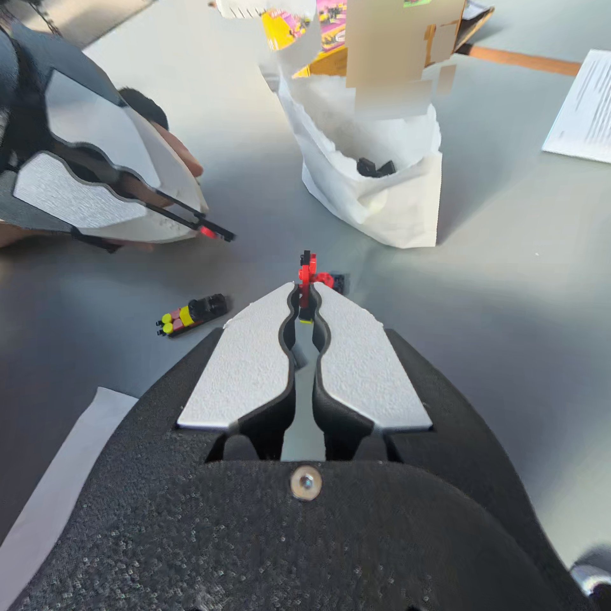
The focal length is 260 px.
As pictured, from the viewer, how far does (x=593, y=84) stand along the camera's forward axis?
21.1cm

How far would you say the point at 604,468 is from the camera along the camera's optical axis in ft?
0.402

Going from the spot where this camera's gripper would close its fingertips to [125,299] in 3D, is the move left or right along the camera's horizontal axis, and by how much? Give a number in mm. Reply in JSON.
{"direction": "left", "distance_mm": 156}

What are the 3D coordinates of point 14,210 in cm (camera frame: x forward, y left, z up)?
(13.0, 14.7, 4.8)

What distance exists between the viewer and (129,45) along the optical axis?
1.475 ft

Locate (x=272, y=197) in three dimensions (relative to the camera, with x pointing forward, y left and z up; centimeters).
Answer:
(23.7, 3.0, 10.0)

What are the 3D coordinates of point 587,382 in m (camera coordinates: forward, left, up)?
(0.137, -0.150, -0.041)

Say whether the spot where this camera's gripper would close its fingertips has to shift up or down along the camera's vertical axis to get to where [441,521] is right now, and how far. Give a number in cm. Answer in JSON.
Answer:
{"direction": "down", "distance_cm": 4.8}

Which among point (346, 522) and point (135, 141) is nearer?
point (346, 522)

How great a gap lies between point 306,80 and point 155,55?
0.449 metres

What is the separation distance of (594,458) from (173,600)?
185 millimetres

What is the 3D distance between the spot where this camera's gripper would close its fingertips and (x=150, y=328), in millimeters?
142

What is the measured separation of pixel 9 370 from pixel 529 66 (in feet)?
1.749

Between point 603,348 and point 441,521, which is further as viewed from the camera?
point 603,348

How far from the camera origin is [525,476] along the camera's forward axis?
12.7cm

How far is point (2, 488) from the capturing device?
17.8 cm

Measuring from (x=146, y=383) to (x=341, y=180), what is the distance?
0.649 feet

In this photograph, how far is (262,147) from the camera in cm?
26.8

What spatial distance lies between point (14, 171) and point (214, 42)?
0.418 metres

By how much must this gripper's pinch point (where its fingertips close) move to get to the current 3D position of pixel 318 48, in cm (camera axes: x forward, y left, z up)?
(0.6, -0.8, 14.0)

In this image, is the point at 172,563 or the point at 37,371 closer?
the point at 172,563

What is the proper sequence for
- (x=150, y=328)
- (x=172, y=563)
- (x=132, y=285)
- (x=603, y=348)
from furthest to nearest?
(x=132, y=285)
(x=150, y=328)
(x=603, y=348)
(x=172, y=563)

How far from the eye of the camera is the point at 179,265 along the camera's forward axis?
0.741 feet

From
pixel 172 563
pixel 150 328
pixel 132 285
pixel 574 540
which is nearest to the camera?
pixel 172 563

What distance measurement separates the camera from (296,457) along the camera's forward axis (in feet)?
0.493

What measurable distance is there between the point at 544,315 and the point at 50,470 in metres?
0.328

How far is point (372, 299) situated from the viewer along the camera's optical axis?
0.586 feet
